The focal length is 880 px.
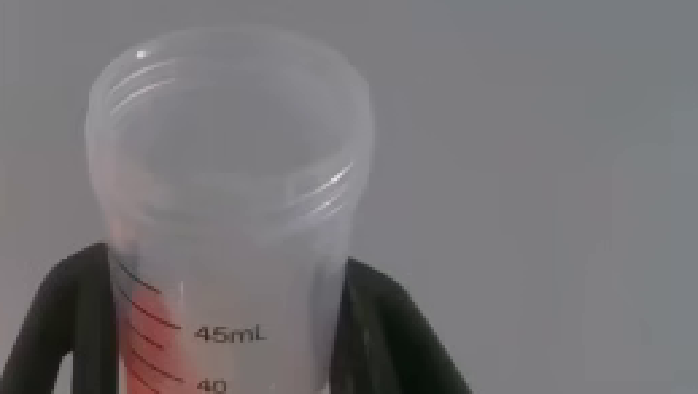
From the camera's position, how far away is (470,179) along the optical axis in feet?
1.020

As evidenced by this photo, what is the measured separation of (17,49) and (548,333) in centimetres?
20.9

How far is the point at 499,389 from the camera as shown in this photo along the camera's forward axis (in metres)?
0.329

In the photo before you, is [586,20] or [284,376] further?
[586,20]

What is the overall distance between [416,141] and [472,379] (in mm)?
89

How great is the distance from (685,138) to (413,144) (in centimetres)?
8.3

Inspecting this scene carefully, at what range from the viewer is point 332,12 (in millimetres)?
296

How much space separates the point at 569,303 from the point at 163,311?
0.770ft

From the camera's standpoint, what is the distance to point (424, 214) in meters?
0.313

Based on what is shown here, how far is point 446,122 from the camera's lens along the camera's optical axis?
1.005 feet

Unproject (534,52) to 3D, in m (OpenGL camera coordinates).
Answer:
(0.055, 0.043, -0.302)

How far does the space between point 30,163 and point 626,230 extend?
20.4 cm

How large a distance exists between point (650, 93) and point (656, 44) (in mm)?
14

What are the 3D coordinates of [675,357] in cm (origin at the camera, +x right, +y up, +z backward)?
(10.9, -5.6, -32.7)

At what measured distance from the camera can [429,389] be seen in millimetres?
99

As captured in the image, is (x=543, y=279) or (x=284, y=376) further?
(x=543, y=279)

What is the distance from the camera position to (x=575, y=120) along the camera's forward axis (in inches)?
12.07

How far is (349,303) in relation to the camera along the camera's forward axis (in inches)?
4.52

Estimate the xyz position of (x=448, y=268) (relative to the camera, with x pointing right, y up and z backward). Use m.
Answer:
(0.033, -0.025, -0.318)

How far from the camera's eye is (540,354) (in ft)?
1.071
